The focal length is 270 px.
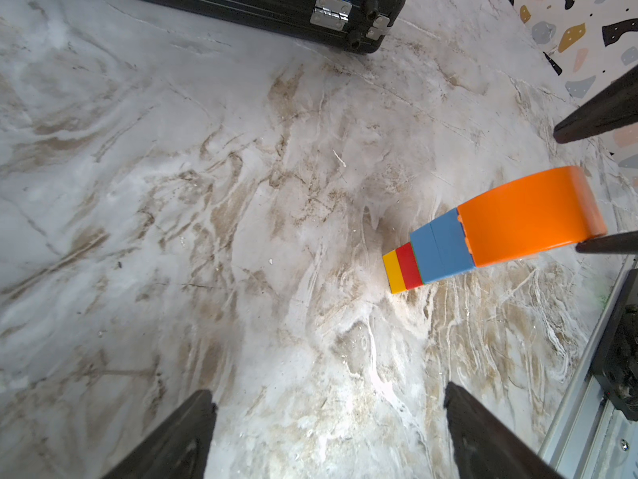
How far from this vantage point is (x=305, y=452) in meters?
0.169

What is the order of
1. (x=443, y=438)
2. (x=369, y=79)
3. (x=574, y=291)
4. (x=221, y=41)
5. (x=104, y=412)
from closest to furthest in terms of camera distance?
(x=104, y=412)
(x=443, y=438)
(x=221, y=41)
(x=369, y=79)
(x=574, y=291)

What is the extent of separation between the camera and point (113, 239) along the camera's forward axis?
0.169 meters

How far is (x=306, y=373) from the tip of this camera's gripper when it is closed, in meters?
0.097

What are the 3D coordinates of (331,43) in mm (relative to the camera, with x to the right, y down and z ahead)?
(14, -183, 274)

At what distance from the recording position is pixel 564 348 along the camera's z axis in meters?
0.277

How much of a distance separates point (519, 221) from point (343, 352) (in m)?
0.137

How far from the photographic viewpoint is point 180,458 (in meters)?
0.075

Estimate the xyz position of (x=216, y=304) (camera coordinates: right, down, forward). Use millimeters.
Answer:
(-66, 40, 177)

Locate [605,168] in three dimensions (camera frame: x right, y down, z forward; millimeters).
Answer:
(474, -110, 428)

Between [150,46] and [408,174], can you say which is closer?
[150,46]

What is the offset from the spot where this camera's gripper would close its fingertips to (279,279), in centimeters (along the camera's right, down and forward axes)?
(-3.2, -2.6, 10.2)

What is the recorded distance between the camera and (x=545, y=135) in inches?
15.18

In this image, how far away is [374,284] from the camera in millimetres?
221

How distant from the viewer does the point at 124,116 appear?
19.3cm

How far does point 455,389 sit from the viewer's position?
0.086 m

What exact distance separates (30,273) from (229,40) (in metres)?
0.215

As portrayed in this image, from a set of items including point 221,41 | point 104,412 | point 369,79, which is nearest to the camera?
point 104,412

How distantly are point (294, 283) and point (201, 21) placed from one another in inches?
8.68

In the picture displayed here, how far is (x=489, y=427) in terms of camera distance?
0.068m

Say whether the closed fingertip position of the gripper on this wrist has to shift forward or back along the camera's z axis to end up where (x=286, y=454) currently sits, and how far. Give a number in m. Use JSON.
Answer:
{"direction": "forward", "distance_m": 0.072}

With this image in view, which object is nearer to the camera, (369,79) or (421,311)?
(421,311)

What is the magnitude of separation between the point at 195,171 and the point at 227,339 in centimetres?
11.3

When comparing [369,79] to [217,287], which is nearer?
[217,287]

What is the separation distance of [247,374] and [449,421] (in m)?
0.125

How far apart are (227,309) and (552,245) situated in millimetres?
179

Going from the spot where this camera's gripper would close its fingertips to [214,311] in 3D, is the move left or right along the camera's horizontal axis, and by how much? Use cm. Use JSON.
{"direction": "left", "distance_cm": 7.2}
